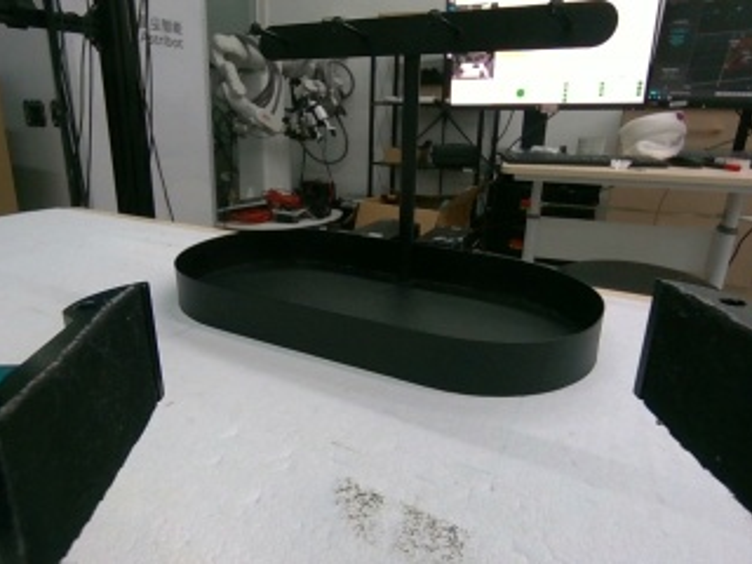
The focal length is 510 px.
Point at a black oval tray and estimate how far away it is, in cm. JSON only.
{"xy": [386, 309], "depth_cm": 36.2}
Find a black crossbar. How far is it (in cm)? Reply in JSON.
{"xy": [433, 27], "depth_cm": 32.5}
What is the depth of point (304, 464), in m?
0.204
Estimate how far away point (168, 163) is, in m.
2.465
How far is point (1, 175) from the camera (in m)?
1.758
